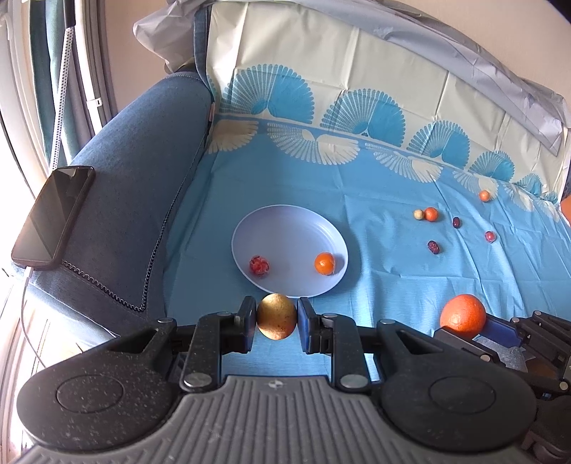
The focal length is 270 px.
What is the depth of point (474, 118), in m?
0.65
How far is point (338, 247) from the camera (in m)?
0.46
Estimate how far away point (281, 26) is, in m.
0.53
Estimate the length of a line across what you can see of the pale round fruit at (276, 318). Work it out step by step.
True size: about 2.5 cm
Opposite edges: (276, 293), (276, 339)
Apparent size = 339 - 293 = 46 px
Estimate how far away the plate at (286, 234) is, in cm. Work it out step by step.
True size: about 19.6 cm
Opposite edges: (231, 238), (347, 263)
Apparent size = sqrt((347 - 231)^2 + (263 - 238)^2) = 119 px
Depth = focal length * true size / apparent size = 270 * 19.6 / 119 = 44.5 cm
